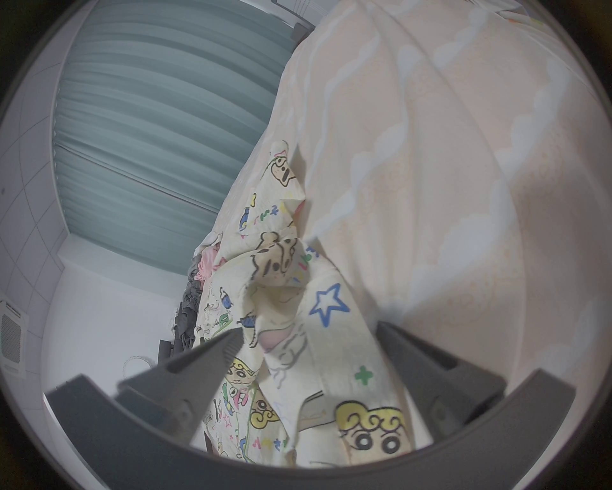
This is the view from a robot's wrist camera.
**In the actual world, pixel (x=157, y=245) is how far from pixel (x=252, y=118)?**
1.99 meters.

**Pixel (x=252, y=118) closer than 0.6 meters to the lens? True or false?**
False.

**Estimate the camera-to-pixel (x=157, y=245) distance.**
1.75 meters.

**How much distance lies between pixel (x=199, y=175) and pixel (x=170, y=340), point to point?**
2.36 meters.

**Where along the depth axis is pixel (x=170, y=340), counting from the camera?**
1.80 meters.

